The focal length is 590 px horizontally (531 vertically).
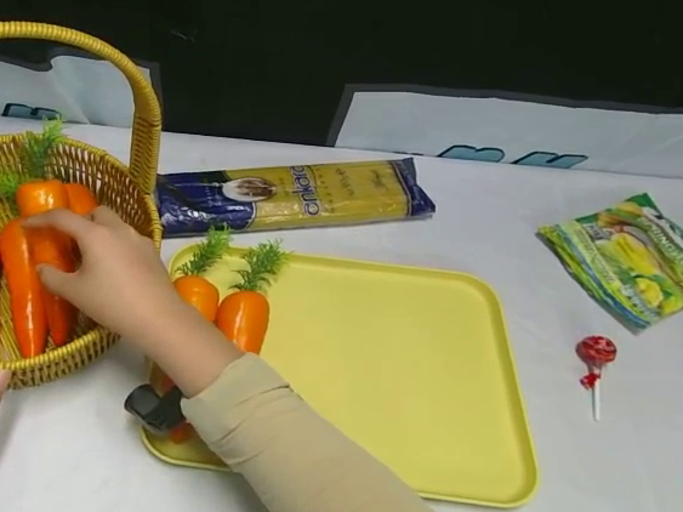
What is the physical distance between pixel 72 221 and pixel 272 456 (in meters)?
0.218

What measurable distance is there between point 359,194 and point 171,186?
190 mm

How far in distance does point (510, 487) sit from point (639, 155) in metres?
0.428

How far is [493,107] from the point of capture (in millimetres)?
674

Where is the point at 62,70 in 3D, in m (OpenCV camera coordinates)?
(-0.279, -0.212, 0.546)

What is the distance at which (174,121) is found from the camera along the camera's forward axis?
616mm

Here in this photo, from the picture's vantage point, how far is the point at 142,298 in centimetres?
37.7

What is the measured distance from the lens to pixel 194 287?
49.5 cm

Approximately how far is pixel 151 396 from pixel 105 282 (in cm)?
10.2

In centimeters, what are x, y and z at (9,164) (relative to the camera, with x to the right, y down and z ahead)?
(-30.8, -9.4, 49.8)

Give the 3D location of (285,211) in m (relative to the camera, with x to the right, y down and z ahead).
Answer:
(-0.053, -0.049, 0.585)

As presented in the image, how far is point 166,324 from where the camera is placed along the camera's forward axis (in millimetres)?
375

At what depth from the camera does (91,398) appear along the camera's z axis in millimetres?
458

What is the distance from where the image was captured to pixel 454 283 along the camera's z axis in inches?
23.72

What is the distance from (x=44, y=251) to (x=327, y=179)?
0.302m

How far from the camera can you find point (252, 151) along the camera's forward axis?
654mm

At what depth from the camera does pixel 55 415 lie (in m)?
0.438
